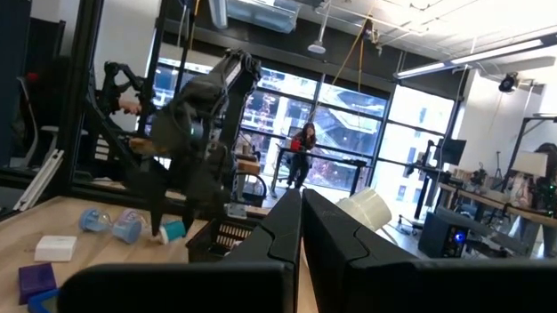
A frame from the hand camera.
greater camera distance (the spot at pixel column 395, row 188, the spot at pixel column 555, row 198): the spot at pixel column 395, row 188
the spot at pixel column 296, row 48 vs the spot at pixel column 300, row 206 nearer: the spot at pixel column 300, row 206
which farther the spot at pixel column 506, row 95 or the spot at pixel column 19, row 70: the spot at pixel column 506, row 95
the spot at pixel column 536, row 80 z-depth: 456 cm
